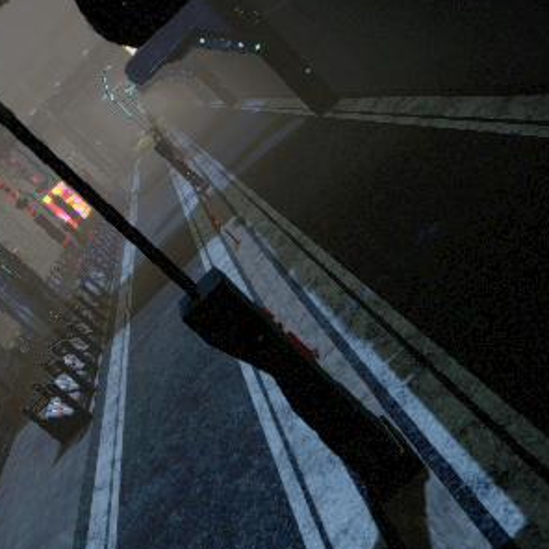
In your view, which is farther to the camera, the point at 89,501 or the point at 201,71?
the point at 201,71

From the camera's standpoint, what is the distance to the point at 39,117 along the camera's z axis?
64.6m

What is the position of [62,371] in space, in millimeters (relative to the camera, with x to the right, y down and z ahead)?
(-5173, 2374, 13770)

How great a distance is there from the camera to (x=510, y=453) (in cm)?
520

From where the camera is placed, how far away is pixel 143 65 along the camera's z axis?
15.4 metres

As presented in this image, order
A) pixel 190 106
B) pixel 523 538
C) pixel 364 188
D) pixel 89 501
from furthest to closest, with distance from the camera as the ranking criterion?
pixel 190 106 → pixel 364 188 → pixel 89 501 → pixel 523 538

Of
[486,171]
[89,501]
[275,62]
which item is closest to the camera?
[486,171]

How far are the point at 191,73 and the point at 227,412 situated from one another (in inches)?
1092

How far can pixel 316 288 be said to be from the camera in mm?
9680

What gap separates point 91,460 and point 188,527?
4500mm

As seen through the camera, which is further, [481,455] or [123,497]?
[123,497]

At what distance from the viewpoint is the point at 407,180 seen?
10.1 m

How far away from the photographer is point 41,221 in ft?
93.1

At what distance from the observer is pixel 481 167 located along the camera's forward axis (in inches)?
344

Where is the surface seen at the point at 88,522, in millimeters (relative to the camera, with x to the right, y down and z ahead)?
(-3067, 4038, 9433)

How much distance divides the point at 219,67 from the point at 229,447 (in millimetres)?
26635

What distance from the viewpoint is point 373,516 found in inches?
224

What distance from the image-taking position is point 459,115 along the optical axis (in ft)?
34.4

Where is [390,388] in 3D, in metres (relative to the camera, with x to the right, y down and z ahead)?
(1.15, 1.20, 6.78)

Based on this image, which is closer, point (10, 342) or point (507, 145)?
point (507, 145)

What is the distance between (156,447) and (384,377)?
14.4 feet

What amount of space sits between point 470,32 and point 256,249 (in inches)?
225

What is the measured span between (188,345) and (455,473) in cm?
718
